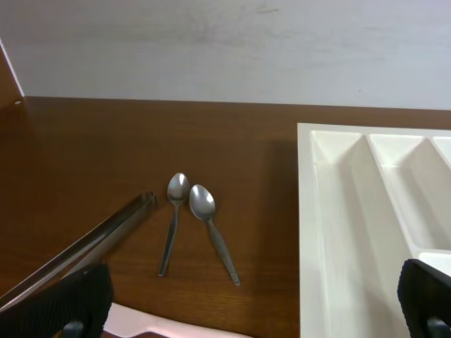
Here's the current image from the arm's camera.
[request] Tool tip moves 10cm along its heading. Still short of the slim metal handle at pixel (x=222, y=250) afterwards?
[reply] yes
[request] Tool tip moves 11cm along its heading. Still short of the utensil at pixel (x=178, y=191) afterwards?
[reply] yes
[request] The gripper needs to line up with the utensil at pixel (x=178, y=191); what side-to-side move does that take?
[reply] About 3.9in left, I think.
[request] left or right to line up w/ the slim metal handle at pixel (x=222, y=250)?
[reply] For the slim metal handle at pixel (x=222, y=250), it's left.
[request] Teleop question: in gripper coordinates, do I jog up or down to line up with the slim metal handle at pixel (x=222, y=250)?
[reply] In the tool frame, the vertical direction toward the slim metal handle at pixel (x=222, y=250) is down.
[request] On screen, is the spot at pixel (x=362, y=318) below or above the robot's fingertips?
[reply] The spot at pixel (x=362, y=318) appears below the robot's fingertips in the photo.
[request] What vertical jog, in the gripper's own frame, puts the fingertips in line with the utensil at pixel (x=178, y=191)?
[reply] In the tool frame, the vertical correction needed to align with the utensil at pixel (x=178, y=191) is 4.6in down.
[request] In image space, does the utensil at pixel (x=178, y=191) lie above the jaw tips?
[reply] Yes.
